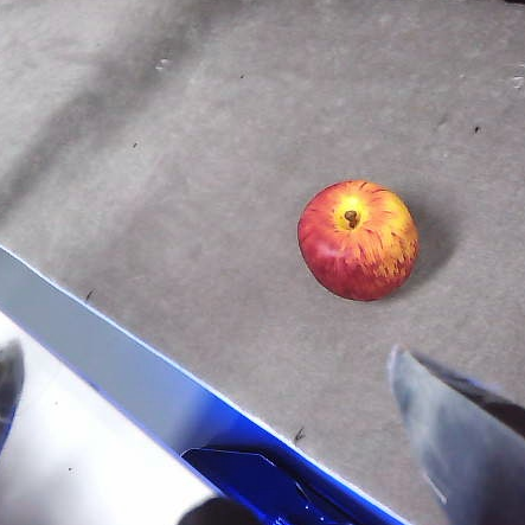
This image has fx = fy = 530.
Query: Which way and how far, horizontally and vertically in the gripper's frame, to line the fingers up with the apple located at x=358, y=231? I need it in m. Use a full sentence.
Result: To line the gripper up with the apple located at x=358, y=231 in its own frame, it should move 0.087 m right and 0.027 m down.
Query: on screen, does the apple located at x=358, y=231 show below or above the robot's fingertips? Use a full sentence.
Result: The apple located at x=358, y=231 appears above the robot's fingertips in the camera image.
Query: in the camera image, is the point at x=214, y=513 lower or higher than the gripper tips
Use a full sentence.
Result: The point at x=214, y=513 is lower in the camera image.
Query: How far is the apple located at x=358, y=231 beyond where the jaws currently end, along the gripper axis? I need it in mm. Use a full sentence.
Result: Measured along the approach axis, the fingertips are short of the apple located at x=358, y=231 by 181 mm.
